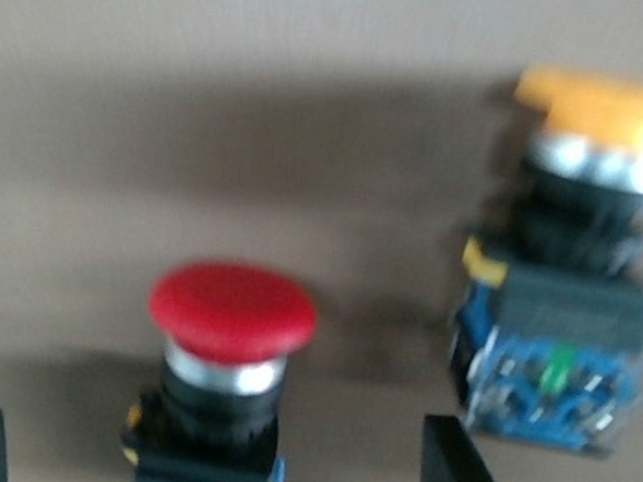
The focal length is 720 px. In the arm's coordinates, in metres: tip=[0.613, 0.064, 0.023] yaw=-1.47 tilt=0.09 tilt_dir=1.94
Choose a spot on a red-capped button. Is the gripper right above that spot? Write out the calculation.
Red-capped button: at (231, 313)
Spot straight below the gripper: (220, 432)
Gap right in the image ≈ 0.003 m
Gap up in the image ≈ 0.028 m
Image right, in the arm's axes = (cos(yaw), sin(yaw)) = (cos(-1.47), sin(-1.47)) = (0.101, -0.995)
Image up, in the arm's axes = (-sin(yaw), cos(yaw)) = (0.995, 0.101)
Move = gap right * image right + gap up * image up = 0.003 * (0.101, -0.995) + 0.028 * (0.995, 0.101) = (0.028, 0.000) m
New position = tip + move = (0.613, 0.064) + (0.028, 0.000) = (0.641, 0.064) m
Length of the move = sqrt(0.028^2 + 0.000^2) = 0.028 m
Lined up (within 0.02 m)? 0.028 >= 0.02, so no
